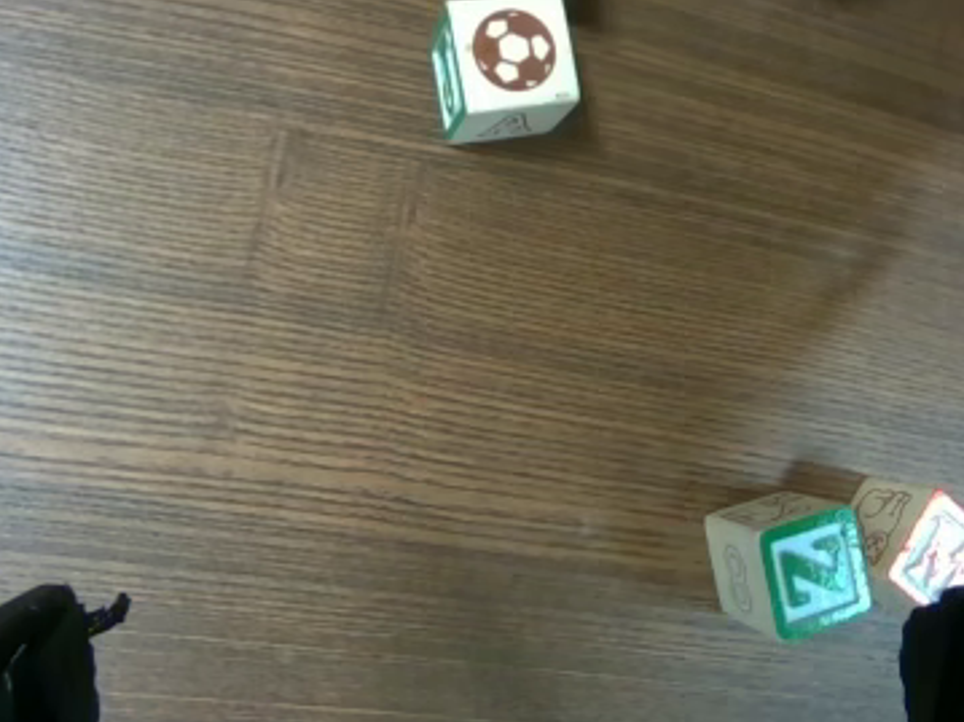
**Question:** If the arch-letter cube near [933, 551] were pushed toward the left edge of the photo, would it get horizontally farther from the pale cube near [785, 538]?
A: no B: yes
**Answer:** A

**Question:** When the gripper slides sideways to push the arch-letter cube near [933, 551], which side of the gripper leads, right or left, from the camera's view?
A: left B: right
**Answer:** B

